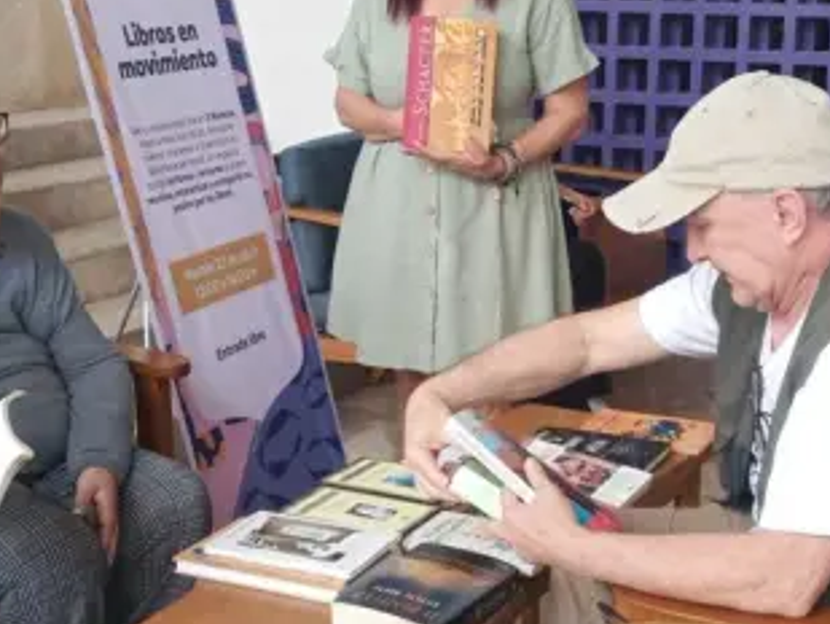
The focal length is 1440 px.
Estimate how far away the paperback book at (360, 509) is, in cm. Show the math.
Edge pixels: (285, 510), (436, 508)
True size ~ 22.5 cm
Apparent size = sqrt((436 - 285)**2 + (510 - 508)**2) = 151 px
Depth = focal length * true size / apparent size = 1440 * 22.5 / 151 = 214.6 cm
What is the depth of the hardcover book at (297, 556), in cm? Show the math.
Edge pixels: (176, 568), (392, 540)
True size ~ 29.6 cm
Apparent size = sqrt((392 - 176)**2 + (568 - 540)**2) = 218 px
Depth = focal length * true size / apparent size = 1440 * 29.6 / 218 = 195.5 cm
